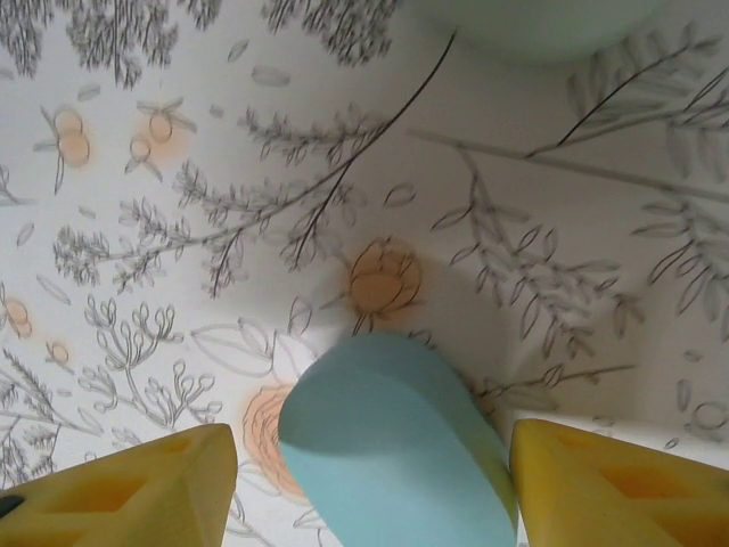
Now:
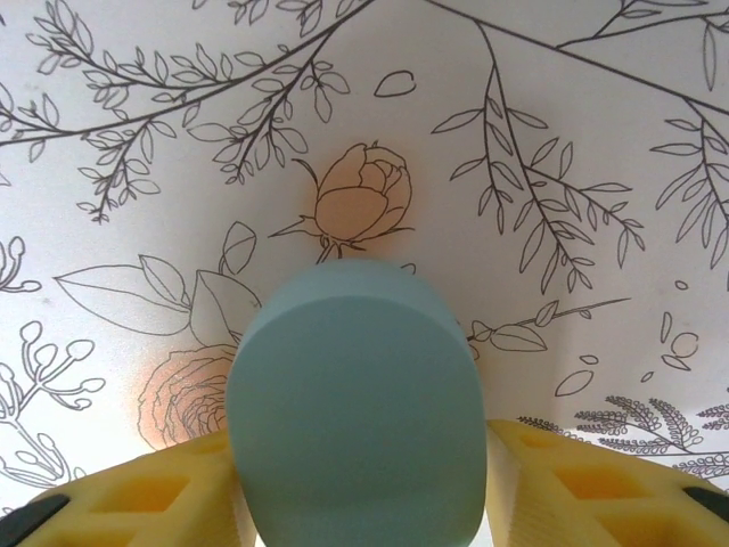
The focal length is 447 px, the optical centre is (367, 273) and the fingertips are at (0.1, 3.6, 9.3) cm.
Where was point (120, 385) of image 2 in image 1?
[231, 409]
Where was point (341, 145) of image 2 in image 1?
[363, 242]
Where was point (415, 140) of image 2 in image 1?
[418, 236]
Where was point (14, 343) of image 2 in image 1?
[170, 375]
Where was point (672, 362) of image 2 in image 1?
[698, 433]
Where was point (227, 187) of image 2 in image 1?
[289, 274]
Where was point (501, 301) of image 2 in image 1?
[508, 363]
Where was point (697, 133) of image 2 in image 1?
[679, 217]
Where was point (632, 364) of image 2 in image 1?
[652, 429]
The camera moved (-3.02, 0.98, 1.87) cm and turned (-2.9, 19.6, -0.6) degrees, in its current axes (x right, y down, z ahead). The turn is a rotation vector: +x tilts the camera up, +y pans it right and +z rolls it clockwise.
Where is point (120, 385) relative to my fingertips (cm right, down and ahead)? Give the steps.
Same point in image 1: (231, 409)
Lens distortion: small
With the camera's turn undone = (231, 409) rotated by (2.9, -19.6, 0.6) degrees = (38, 405)
Disparity in x = 38 - 120 = -82 px
Pixels from centre = 38 - 367 = -329 px
Depth = (focal length · move right - pixels from centre · move ahead) / disparity = (447 · (-3.02) - (-329) · 1.87) / (-82) = (-1349.94 - (-615.23)) / (-82) = -734.71 / (-82) = 9.0 cm
Right of the camera = (x - centre x) · depth / focal length = (120 - 367) · 9.0 / 447 = -5.0 cm
Down from the camera = (y - centre y) · depth / focal length = (385 - 273) · 9.0 / 447 = 2.3 cm
From the fingertips = (right, down, depth) - fingertips = (-5.0, 2.3, 9.0) - (0.1, 3.6, 9.3) = (-5.1, -1.3, -0.3) cm
Between the fingers? no
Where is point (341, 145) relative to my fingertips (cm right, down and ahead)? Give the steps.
Same point in image 1: (363, 242)
Lens distortion: small
With the camera's turn undone = (363, 242) rotated by (2.9, -19.6, 0.6) degrees = (203, 215)
Disparity in x = 203 - 341 = -138 px
Pixels from centre = 203 - 367 = -164 px
Depth = (focal length · move right - pixels from centre · move ahead) / disparity = (447 · (-3.02) - (-164) · 1.87) / (-138) = (-1349.94 - (-306.68)) / (-138) = -1043.26 / (-138) = 7.6 cm
Right of the camera = (x - centre x) · depth / focal length = (341 - 367) · 7.6 / 447 = -0.4 cm
Down from the camera = (y - centre y) · depth / focal length = (145 - 273) · 7.6 / 447 = -2.2 cm
From the fingertips = (right, down, depth) - fingertips = (-0.4, -2.2, 7.6) - (0.1, 3.6, 9.3) = (-0.5, -5.8, -1.7) cm
Between the fingers? no
